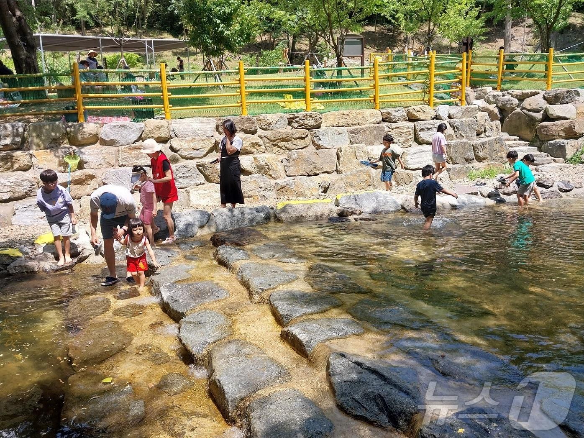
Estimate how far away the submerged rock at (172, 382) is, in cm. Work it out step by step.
Edges: (157, 384), (193, 384)
Actual size ≈ 28.3 cm
Size in the image = 193 − 157 = 36 px
Focal length ≈ 500 px
Depth = focal length × actual size / size in the image = 500 × 28.3 / 36 = 393.1 cm
